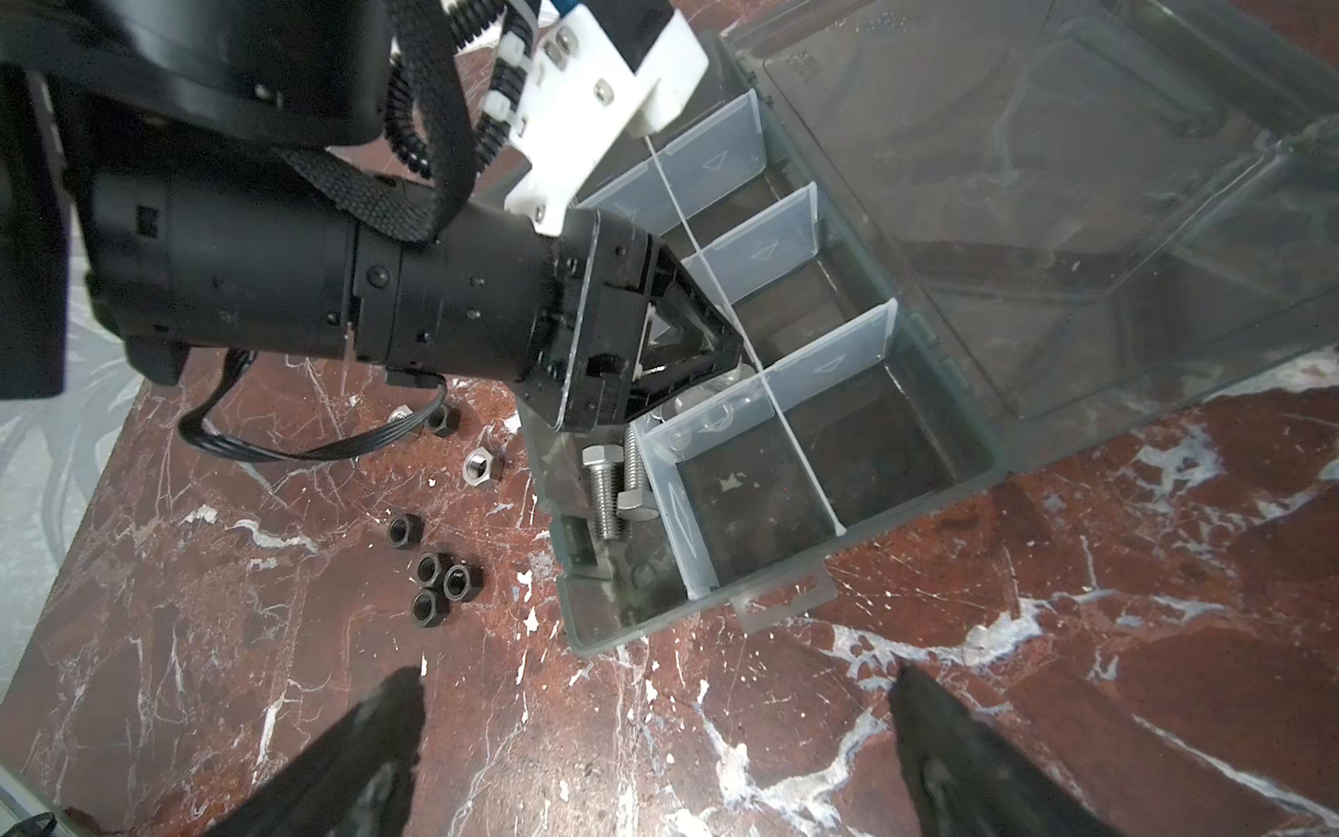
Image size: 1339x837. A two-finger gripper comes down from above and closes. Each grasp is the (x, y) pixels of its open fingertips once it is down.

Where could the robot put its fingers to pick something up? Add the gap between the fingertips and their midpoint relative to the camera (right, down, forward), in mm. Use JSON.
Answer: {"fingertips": [[401, 568], [417, 501]], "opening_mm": 44, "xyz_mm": [-171, 74, 333]}

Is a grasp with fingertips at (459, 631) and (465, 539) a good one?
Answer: Yes

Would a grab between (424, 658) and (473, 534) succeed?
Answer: Yes

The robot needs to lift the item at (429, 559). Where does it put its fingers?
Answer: [[435, 530], [446, 651]]

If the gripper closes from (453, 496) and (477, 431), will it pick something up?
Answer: No

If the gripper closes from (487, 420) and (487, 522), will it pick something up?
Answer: Yes

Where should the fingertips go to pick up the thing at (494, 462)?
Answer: [[475, 504], [499, 437]]

